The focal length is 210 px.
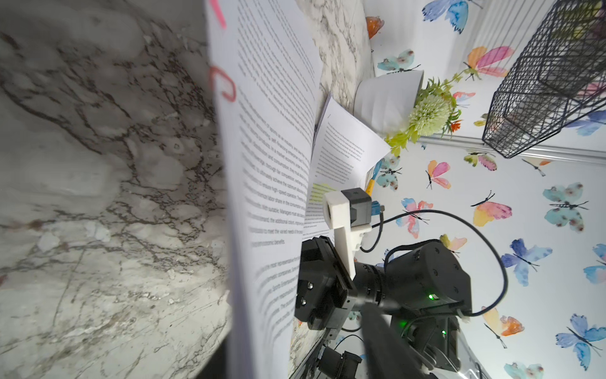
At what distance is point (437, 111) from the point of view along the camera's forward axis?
0.351m

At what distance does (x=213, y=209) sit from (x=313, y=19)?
0.232 meters

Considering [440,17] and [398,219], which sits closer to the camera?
[440,17]

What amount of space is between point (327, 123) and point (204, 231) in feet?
0.815

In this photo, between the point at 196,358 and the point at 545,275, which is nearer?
the point at 196,358

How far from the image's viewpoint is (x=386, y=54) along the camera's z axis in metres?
0.526

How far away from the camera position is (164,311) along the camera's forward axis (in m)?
0.159

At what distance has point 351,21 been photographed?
1.131ft

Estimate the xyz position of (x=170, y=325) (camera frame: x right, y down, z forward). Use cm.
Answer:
(-10.7, 9.7, 16.6)

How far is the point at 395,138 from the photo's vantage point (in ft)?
1.355

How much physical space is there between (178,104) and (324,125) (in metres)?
0.231

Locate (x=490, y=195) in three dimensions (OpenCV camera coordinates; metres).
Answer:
(0.688, 0.007, 0.791)

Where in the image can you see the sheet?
[272, 147]

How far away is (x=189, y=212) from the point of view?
0.524ft

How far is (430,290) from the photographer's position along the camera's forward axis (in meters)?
0.193

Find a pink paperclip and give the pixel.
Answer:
(222, 83)

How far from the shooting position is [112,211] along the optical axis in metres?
0.118

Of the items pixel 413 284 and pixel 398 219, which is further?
pixel 398 219

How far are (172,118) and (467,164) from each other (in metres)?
1.003
